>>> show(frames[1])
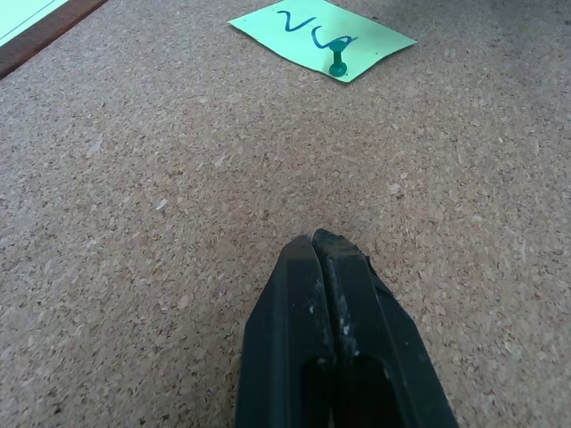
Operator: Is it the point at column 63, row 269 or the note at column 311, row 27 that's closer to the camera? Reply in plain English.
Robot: The point at column 63, row 269, it seems.
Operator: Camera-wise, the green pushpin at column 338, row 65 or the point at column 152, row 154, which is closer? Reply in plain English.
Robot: That's the point at column 152, row 154.
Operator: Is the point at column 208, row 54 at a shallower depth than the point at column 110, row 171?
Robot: no
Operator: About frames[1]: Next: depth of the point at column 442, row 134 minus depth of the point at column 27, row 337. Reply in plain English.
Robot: 1.5 inches, approximately.
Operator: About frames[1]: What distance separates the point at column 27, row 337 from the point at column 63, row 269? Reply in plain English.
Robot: Somewhere around 0.8 inches.
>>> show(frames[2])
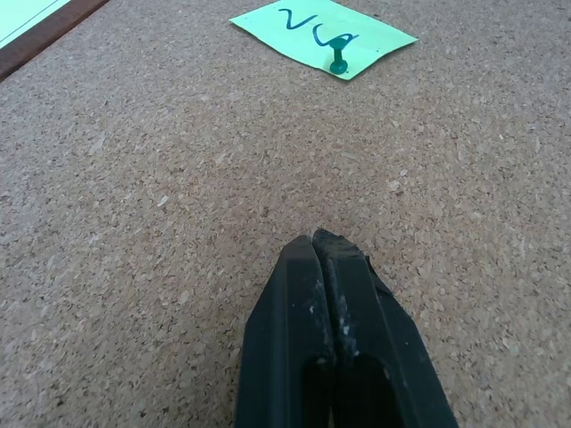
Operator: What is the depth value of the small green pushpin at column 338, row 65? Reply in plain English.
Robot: Approximately 6.0 inches.
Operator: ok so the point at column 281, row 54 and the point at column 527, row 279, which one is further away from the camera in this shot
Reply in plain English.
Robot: The point at column 281, row 54 is deeper.
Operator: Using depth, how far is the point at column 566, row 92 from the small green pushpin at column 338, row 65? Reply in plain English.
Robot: They're about 3.7 inches apart.
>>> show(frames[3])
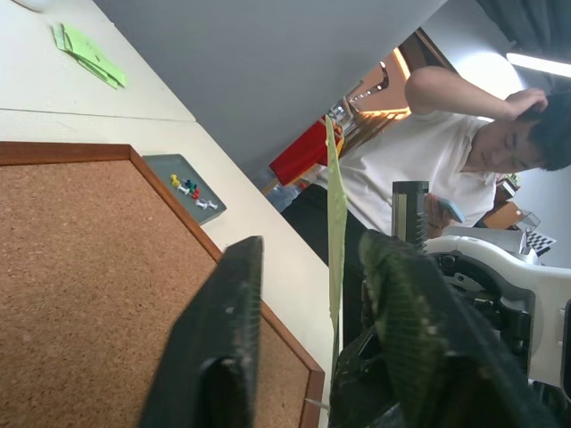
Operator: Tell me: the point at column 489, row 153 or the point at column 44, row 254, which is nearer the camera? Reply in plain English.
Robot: Closer: the point at column 44, row 254
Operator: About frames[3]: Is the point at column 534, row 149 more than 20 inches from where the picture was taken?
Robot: yes
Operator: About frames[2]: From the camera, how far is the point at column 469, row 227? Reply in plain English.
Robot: About 4.3 inches.
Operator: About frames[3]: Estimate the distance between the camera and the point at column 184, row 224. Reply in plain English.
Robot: Maybe 13.0 inches.
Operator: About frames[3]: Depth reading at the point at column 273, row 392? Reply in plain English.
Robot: Depth: 10.5 inches.
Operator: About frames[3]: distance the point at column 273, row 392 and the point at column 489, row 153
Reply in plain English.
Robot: Straight line: 34.8 inches.
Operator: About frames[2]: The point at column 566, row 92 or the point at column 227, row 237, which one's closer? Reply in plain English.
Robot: Closer: the point at column 227, row 237
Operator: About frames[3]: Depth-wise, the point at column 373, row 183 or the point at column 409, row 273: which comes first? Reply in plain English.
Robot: Closer: the point at column 409, row 273
